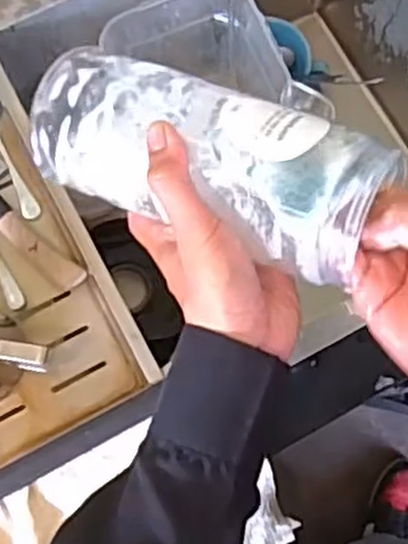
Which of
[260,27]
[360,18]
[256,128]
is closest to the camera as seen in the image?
[256,128]

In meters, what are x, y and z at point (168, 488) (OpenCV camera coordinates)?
(-0.018, 0.108, 0.384)

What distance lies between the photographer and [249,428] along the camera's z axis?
0.398m

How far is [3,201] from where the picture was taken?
0.674 m

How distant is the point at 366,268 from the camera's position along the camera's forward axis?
1.312 ft

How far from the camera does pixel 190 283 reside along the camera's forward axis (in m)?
0.412

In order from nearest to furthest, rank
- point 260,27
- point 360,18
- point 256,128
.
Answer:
point 256,128 < point 260,27 < point 360,18

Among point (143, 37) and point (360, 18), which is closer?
point (143, 37)

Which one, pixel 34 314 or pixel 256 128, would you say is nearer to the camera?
pixel 256 128

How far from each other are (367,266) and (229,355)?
0.087 metres

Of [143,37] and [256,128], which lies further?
[143,37]

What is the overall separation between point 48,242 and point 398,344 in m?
0.363

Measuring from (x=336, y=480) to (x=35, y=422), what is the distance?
0.905 m

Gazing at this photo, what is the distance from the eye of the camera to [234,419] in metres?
0.398

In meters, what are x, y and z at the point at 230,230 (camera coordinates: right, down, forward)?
(0.015, -0.022, 0.415)

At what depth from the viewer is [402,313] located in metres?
0.389

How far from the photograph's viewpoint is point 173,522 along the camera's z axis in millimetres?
377

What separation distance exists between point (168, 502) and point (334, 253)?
0.151 m

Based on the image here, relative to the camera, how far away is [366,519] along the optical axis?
1384 mm

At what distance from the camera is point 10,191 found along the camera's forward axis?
68.1 cm

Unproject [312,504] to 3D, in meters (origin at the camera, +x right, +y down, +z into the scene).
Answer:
(0.202, 0.429, 1.409)

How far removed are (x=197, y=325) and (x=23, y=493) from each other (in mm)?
241

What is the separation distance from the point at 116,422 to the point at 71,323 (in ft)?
0.396
